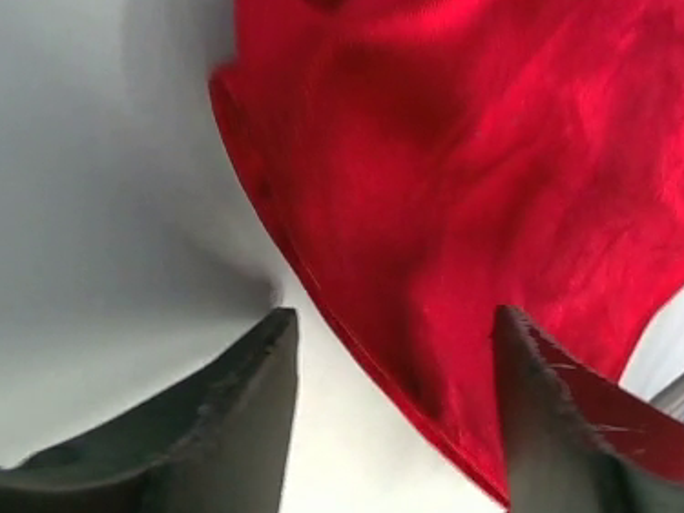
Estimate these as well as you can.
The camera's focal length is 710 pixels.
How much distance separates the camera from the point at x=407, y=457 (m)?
0.250

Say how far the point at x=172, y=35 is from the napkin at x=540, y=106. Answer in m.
0.099

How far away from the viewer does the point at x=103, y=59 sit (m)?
0.100

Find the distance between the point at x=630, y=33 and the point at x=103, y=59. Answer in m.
0.142

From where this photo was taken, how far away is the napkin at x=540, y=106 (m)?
0.171

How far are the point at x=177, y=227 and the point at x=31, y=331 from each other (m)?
0.028

